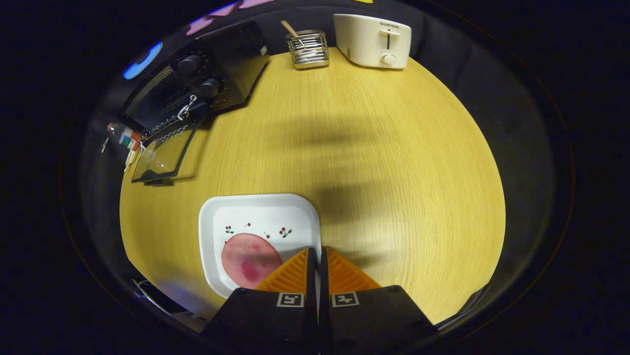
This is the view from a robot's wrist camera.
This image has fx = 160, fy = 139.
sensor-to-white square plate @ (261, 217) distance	166mm.
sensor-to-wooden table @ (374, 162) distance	176mm.
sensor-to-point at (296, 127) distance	205mm.
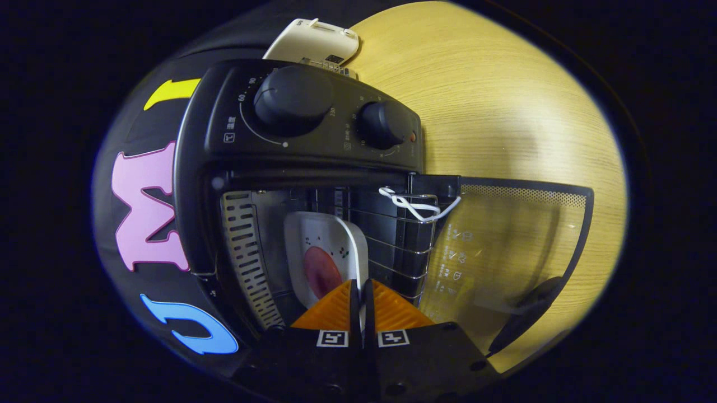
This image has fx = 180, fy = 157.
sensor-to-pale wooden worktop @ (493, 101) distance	112mm.
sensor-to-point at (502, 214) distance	120mm.
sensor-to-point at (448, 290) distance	140mm.
